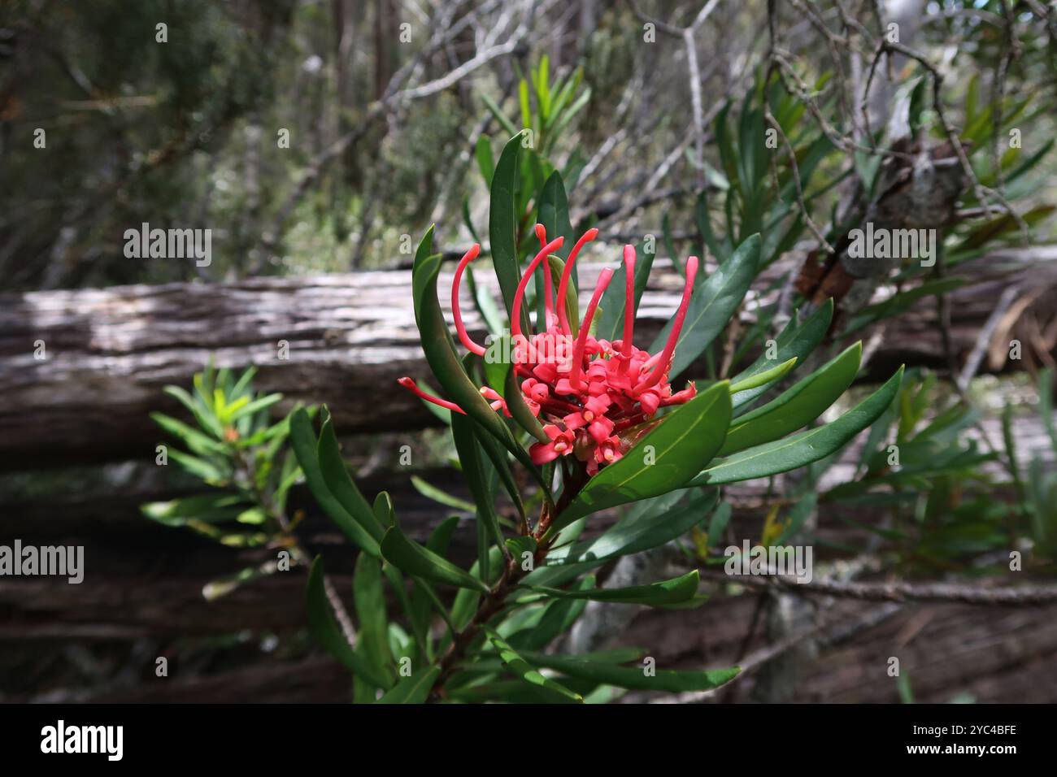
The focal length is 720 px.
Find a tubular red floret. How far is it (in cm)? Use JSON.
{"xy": [675, 330], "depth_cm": 12.1}
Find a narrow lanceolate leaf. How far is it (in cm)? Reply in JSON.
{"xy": [447, 353], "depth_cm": 11.1}
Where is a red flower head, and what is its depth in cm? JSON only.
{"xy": [581, 366], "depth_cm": 12.6}
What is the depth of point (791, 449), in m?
0.129
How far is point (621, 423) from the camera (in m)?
0.136
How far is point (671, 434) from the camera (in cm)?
11.1
